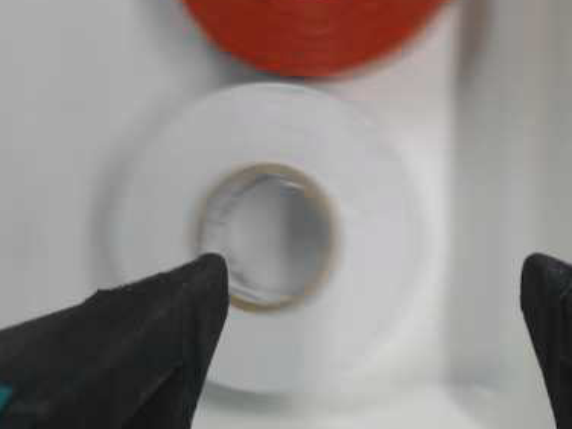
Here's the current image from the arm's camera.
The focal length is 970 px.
What's the depth of the surface at (321, 107) in this frame, in centimetres?
23 centimeters
the depth at the surface at (508, 397), in centimetres?
24 centimeters
How far do you reckon the surface at (117, 193) is from the surface at (508, 397), in centimetres?
11 centimeters
dist the surface at (17, 305) to the surface at (321, 107), in centimetres?
10 centimeters
So how far away from us is the surface at (17, 305) in this picture, in centimetres?
26 centimeters
